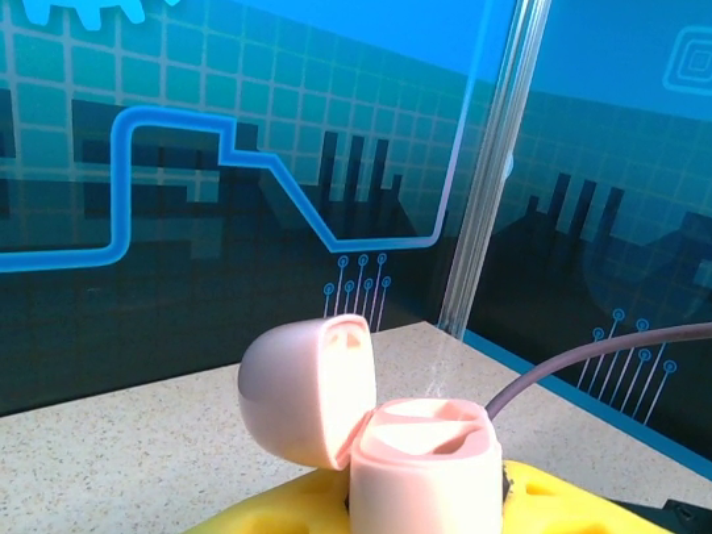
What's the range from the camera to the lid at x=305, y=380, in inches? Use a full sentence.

Relative to the camera, the lid at x=305, y=380 sits at a depth of 2.9 in.

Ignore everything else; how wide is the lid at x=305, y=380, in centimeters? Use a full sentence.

A gripper closing on the lid at x=305, y=380 needs an opening of about 2.3 cm.

